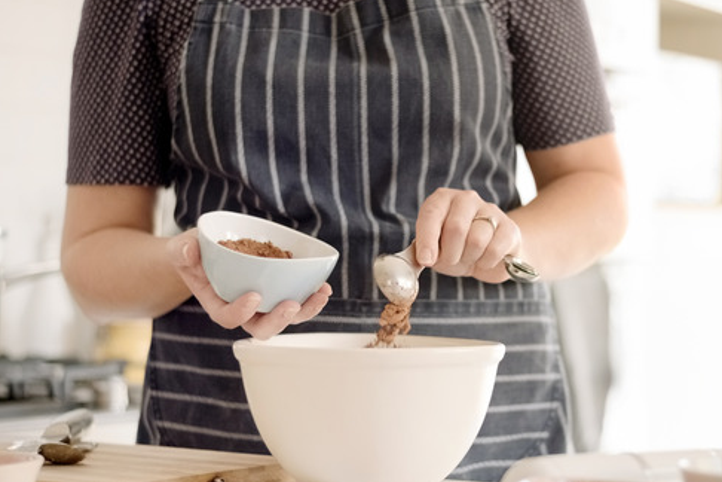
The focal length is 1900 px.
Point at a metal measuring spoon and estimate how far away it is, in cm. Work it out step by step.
Location: (409, 271)
Endpoints: (375, 275), (535, 270)
Apparent size = sqrt((535 - 375)**2 + (275 - 270)**2) = 160 px
Physical size ~ 17.3 cm
Depth = focal length * physical size / apparent size = 1900 * 17.3 / 160 = 205.4 cm
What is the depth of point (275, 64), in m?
2.46
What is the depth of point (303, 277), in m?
2.08
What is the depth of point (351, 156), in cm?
247.3
